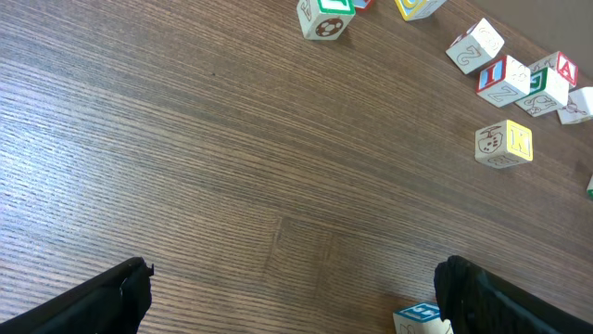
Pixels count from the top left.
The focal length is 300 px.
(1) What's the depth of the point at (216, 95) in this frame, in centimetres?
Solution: I'd estimate 20.0 centimetres.
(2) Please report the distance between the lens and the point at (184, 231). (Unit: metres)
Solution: Estimated at 0.174 metres.
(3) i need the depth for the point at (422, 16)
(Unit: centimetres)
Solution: Looks like 28.2 centimetres.
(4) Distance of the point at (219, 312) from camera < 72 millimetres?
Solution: No.
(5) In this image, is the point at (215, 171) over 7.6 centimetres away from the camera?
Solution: Yes.
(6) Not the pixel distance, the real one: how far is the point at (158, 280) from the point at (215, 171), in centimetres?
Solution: 6.9 centimetres or so.
